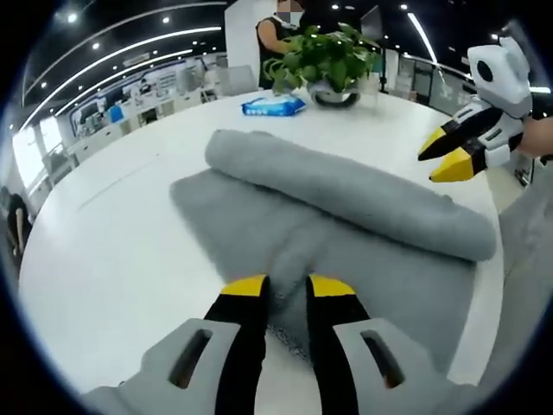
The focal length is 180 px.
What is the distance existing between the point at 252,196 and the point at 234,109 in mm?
578

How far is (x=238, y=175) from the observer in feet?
0.679

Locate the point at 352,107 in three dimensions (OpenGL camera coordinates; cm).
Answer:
(25.6, 35.3, -59.0)

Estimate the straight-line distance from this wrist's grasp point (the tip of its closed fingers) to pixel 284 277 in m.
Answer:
0.008

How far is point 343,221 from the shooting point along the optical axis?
0.158 metres

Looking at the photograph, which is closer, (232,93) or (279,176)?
(279,176)

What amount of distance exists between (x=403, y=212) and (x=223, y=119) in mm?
536

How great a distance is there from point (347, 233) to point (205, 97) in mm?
3006

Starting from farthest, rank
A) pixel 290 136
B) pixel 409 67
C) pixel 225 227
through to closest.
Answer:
1. pixel 409 67
2. pixel 290 136
3. pixel 225 227

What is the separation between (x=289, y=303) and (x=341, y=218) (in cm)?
9.0

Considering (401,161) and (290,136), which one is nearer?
(401,161)

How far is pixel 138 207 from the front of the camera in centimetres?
19.8

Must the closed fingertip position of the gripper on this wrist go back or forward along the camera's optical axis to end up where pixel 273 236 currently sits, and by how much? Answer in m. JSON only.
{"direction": "forward", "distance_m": 0.023}

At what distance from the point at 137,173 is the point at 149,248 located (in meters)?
0.231

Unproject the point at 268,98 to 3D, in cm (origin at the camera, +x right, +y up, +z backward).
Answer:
(-5.0, 33.2, -52.7)

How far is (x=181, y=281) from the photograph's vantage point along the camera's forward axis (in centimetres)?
12.4

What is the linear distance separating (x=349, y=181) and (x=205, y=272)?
0.147 meters

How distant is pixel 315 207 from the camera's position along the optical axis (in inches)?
6.81

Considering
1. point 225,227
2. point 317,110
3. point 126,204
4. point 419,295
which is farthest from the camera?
point 317,110

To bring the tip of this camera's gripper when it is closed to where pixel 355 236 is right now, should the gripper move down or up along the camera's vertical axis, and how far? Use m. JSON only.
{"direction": "up", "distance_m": 0.021}

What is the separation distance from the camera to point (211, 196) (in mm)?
195

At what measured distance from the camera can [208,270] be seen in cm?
13.5

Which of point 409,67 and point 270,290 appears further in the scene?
point 409,67

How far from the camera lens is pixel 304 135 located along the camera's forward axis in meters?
0.351

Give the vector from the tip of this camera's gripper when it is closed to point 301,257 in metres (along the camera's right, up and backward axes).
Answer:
(0.016, 0.010, -0.005)

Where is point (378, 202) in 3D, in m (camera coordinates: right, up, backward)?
(0.083, -0.001, -0.145)

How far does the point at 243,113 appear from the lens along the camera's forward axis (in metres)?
0.539
